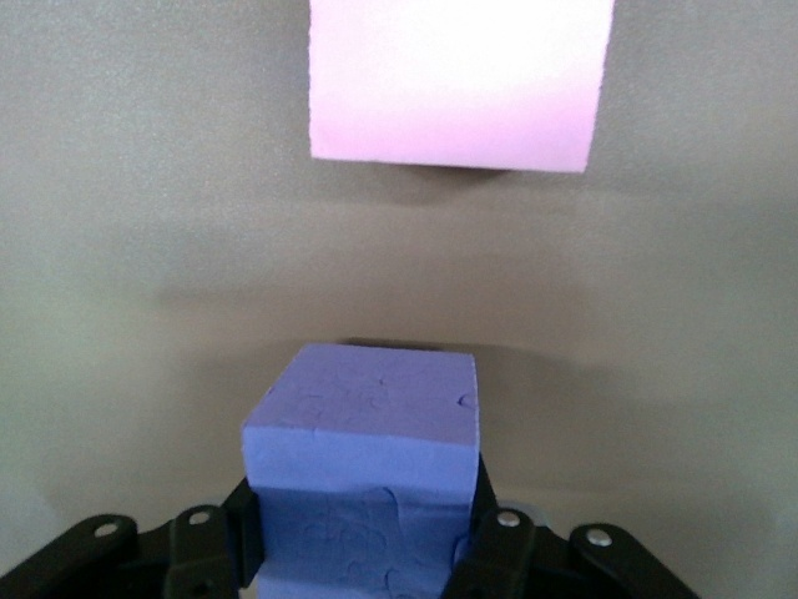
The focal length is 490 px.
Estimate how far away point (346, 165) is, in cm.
16.7
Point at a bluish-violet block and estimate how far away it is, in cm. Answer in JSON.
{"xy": [362, 439], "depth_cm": 11.5}
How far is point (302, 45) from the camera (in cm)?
15.4
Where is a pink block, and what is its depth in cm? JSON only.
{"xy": [480, 84], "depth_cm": 10.1}
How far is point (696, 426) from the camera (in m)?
0.195
